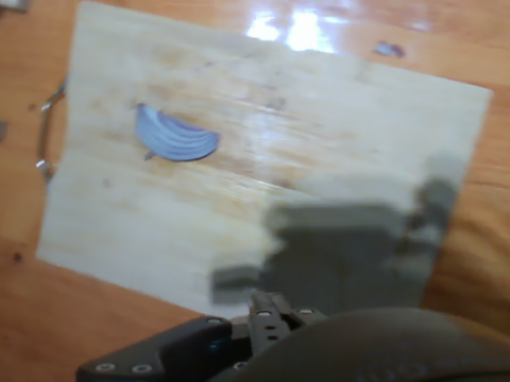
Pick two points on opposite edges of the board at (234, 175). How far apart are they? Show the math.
Physical size ~ 32.5 cm
Endpoints: (67, 140), (447, 220)
Size in the image = sqrt((447 - 67)**2 + (220 - 140)**2) = 388 px
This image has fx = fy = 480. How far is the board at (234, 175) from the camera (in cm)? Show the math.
Depth = focal length * physical size / size in the image = 480 * 32.5 / 388 = 40.2 cm
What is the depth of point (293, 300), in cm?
41.0
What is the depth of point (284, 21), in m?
0.395
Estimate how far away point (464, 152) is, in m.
0.368
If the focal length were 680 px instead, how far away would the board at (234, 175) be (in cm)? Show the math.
Depth = focal length * physical size / size in the image = 680 * 32.5 / 388 = 57.0 cm
